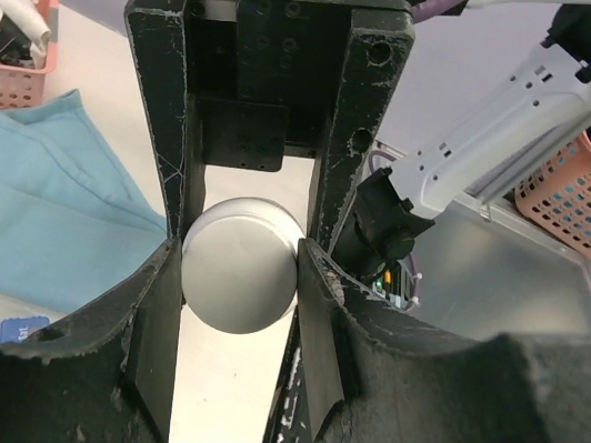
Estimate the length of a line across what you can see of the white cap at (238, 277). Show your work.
Actual size: about 4.6 cm
Opposite edges: (230, 332), (250, 197)
Size in the image = sqrt((250 - 230)^2 + (332 - 197)^2) = 136 px
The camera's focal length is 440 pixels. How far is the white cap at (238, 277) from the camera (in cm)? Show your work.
Distance = focal length * actual size / size in the image = 440 * 4.6 / 136 = 14.9 cm
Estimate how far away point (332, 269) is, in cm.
11.0
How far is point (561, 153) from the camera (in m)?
0.751
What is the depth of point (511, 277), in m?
0.700
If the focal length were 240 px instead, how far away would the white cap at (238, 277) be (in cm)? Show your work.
Distance = focal length * actual size / size in the image = 240 * 4.6 / 136 = 8.1 cm
